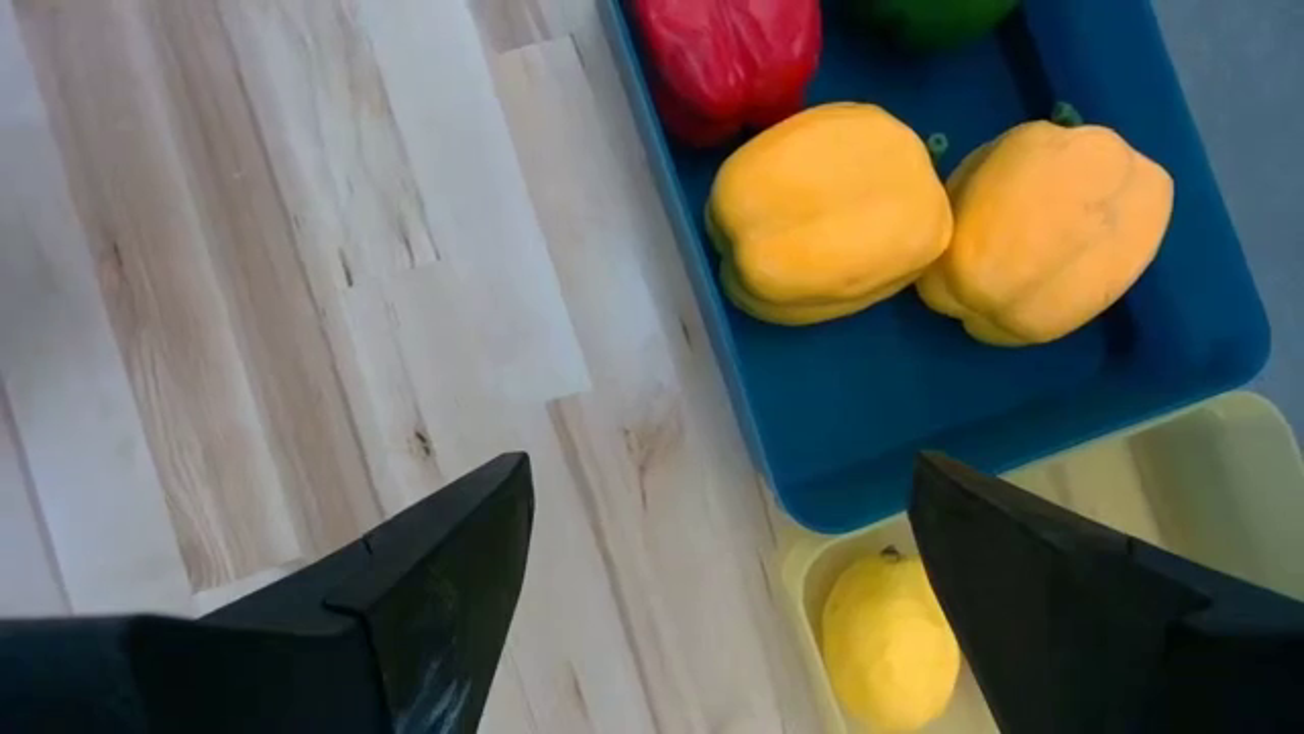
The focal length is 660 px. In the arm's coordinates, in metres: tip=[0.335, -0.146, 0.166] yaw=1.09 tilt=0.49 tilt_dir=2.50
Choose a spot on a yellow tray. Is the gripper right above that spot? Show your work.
Yellow tray: at (1188, 480)
Where the gripper would land: (654, 470)
Gap right in the picture ≈ 0.222 m
Gap up in the picture ≈ -0.005 m
Picture right, in the arm's axes = (cos(yaw), sin(yaw)) = (cos(1.09), sin(1.09)) = (0.462, 0.887)
Picture up, in the arm's axes = (-sin(yaw), cos(yaw)) = (-0.887, 0.462)
Move = gap right · picture right + gap up · picture up = 0.222 · (0.462, 0.887) + (-0.005) · (-0.887, 0.462) = (0.107, 0.195) m
New position = tip + move = (0.335, -0.146) + (0.107, 0.195) = (0.442, 0.049) m
Length of the move = √(0.107² + 0.195²) = 0.222 m
Lined up (within 0.02 m)? 0.222 ≥ 0.02, so no
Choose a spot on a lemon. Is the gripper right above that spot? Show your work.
Lemon: at (889, 645)
Where the gripper would land: (654, 470)
Gap right in the picture ≈ 0.082 m
Gap up in the picture ≈ -0.061 m
Picture right, in the arm's axes = (cos(yaw), sin(yaw)) = (cos(1.09), sin(1.09)) = (0.462, 0.887)
Picture up, in the arm's axes = (-sin(yaw), cos(yaw)) = (-0.887, 0.462)
Move = gap right · picture right + gap up · picture up = 0.082 · (0.462, 0.887) + (-0.061) · (-0.887, 0.462) = (0.092, 0.045) m
New position = tip + move = (0.335, -0.146) + (0.092, 0.045) = (0.427, -0.101) m
Length of the move = √(0.092² + 0.045²) = 0.102 m
Lined up (within 0.02 m)? 0.102 ≥ 0.02, so no
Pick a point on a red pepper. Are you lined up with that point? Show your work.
Red pepper: at (730, 49)
Where the gripper would land: (654, 470)
Gap right in the picture ≈ 0.020 m
Gap up in the picture ≈ 0.143 m
Picture right, in the arm's axes = (cos(yaw), sin(yaw)) = (cos(1.09), sin(1.09)) = (0.462, 0.887)
Picture up, in the arm's axes = (-sin(yaw), cos(yaw)) = (-0.887, 0.462)
Move = gap right · picture right + gap up · picture up = 0.020 · (0.462, 0.887) + 0.143 · (-0.887, 0.462) = (-0.118, 0.084) m
New position = tip + move = (0.335, -0.146) + (-0.118, 0.084) = (0.217, -0.062) m
Length of the move = √((-0.118)² + 0.084²) = 0.145 m
Lined up (within 0.02 m)? 0.145 ≥ 0.02, so no
